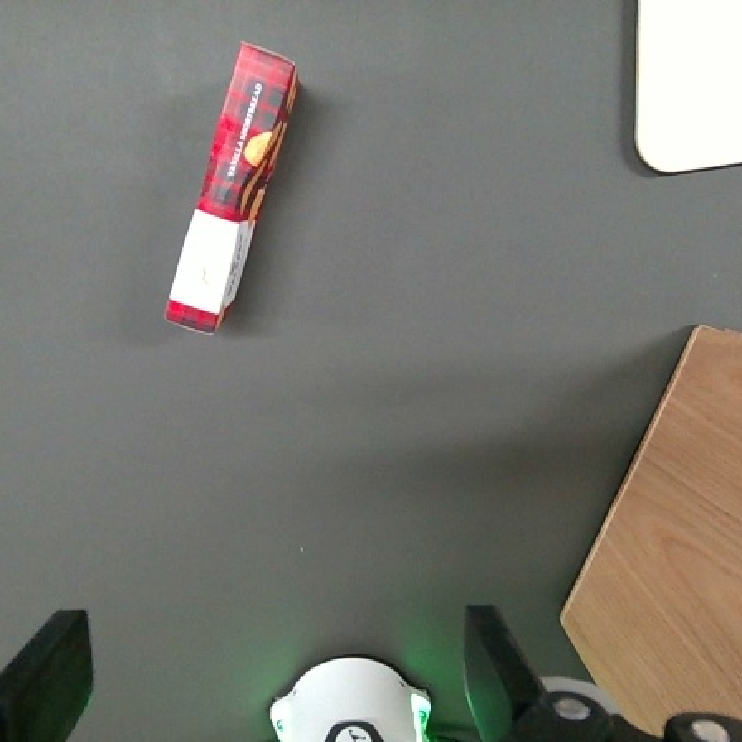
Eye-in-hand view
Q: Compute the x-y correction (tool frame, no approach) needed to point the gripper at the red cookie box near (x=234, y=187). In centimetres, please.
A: Go 5.0 cm to the left and 16.0 cm up.
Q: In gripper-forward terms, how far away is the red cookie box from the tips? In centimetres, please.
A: Roughly 34.4 cm ahead of the tips.
